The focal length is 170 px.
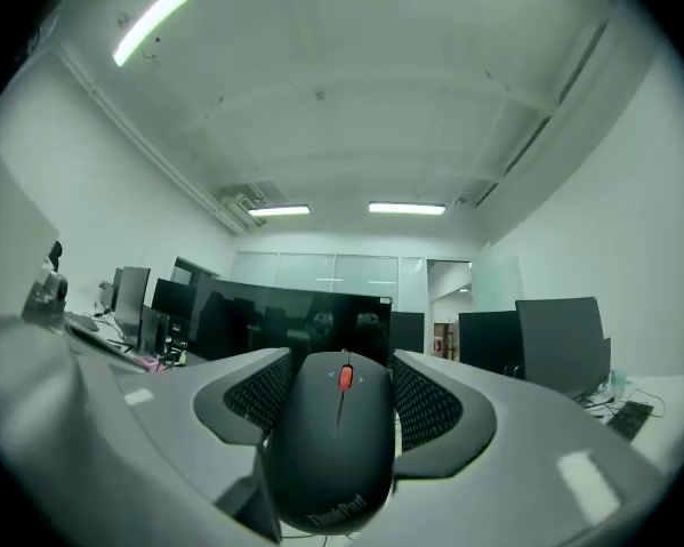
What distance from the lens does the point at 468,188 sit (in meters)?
2.648

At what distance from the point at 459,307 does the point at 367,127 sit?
11.259 ft

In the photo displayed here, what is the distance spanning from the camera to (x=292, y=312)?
40.7cm

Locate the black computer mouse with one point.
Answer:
[331, 437]

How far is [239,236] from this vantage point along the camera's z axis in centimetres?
368.1

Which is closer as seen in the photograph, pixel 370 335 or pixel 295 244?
pixel 370 335

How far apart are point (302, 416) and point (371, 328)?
0.324 m

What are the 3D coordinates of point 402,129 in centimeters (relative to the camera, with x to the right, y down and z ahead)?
(82.3, -196.7, 184.9)

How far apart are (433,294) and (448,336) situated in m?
0.913

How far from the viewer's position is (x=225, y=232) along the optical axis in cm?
339.7

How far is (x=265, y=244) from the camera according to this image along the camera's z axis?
3495 mm

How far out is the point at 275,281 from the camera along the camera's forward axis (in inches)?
127.64

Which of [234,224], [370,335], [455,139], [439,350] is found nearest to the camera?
[370,335]

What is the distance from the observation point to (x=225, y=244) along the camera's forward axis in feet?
11.312

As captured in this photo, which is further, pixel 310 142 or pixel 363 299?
pixel 310 142

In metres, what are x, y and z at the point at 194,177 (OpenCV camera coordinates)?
(-2.720, -1.741, 2.329)

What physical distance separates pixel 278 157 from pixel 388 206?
1.986m

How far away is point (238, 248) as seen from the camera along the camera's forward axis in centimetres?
359.3
